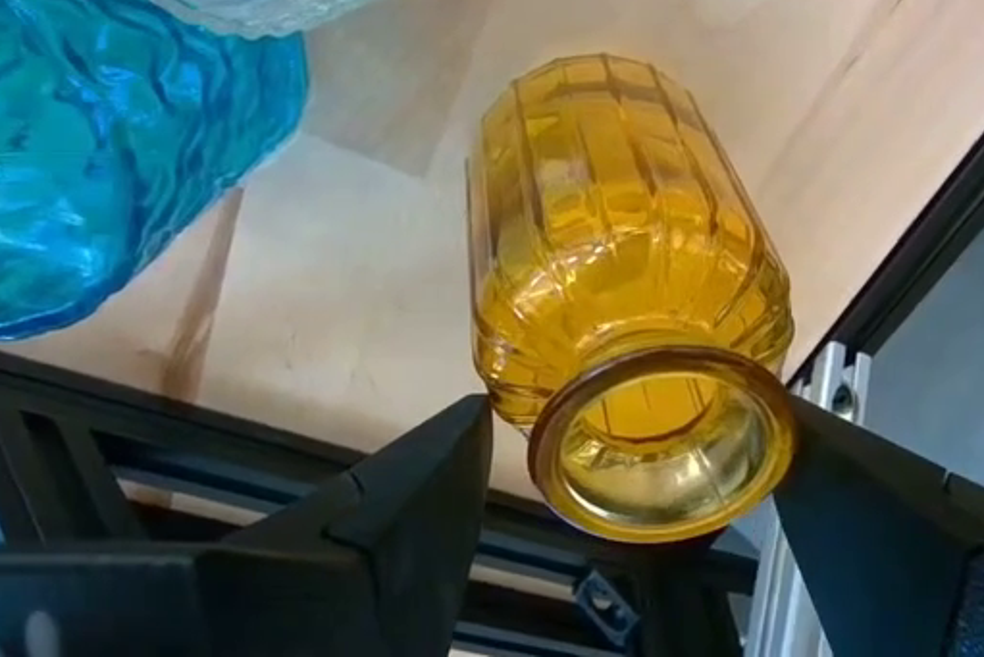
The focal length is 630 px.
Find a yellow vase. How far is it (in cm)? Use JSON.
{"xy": [634, 328], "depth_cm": 9.8}
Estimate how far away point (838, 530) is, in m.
0.080
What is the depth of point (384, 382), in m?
0.210
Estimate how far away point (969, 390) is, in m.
1.359
